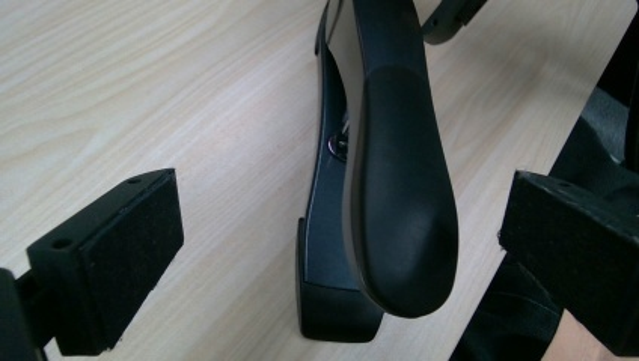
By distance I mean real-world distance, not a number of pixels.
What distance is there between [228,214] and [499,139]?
0.203 meters

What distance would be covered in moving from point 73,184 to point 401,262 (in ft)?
0.599

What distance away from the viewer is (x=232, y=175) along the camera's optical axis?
197 millimetres

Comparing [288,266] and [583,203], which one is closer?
[583,203]

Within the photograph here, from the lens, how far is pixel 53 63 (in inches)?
8.12

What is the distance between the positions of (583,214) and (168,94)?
22.0 cm

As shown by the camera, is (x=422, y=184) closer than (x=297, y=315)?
Yes

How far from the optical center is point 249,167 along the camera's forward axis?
20.1cm

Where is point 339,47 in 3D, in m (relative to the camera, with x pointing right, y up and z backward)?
(0.010, 0.067, -0.163)

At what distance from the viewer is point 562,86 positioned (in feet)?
0.925

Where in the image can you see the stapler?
[377, 173]

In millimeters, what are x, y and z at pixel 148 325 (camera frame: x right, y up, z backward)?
(-83, -71, -158)

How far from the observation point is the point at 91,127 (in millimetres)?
194

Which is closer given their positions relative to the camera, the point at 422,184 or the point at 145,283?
the point at 145,283

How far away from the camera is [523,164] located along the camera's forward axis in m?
0.239

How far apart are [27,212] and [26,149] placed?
39 millimetres

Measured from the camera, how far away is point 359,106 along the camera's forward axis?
0.125m

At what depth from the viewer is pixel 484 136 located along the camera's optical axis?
24.4cm
